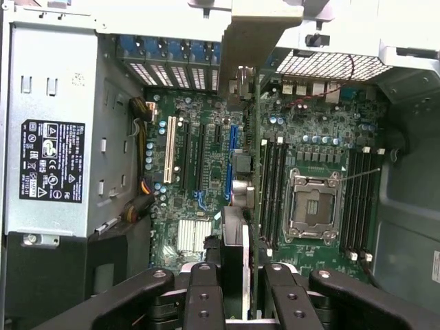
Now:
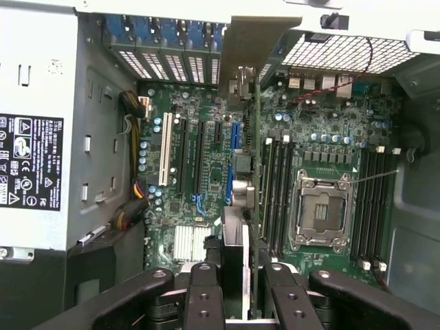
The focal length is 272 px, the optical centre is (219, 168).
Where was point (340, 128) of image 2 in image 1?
[330, 131]
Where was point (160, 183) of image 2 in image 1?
[165, 181]
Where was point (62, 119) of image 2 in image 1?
[83, 124]
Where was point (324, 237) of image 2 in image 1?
[315, 230]
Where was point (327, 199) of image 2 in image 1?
[318, 196]
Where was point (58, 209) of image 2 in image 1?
[80, 201]
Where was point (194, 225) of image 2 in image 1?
[196, 219]
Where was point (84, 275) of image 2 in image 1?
[101, 259]
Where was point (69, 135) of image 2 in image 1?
[89, 138]
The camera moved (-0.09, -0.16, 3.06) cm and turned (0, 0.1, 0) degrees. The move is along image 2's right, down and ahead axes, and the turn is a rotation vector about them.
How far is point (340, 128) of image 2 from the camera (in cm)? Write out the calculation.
Match in image 1: (330, 131)
Lens distortion: small
Without the rotation = (330, 131) rotated by (0, -0.1, 0) degrees = (329, 131)
Parallax in x = 329 - 340 = -11 px
Pixels from centre = 329 - 219 = 110 px
Depth = (focal length * move right - pixels from centre * move ahead) / parallax = (272 * (-0.09) - 110 * 3.06) / (-11) = (-24.48 - 336.6) / (-11) = -361.08 / (-11) = 32.8 cm
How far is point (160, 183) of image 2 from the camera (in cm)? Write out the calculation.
Match in image 1: (165, 181)
Lens distortion: small
Without the rotation = (165, 181) rotated by (0, -0.1, 0) degrees = (165, 181)
Parallax in x = 165 - 160 = 5 px, too small to triangulate
Estimated depth ≈ 31.6 cm
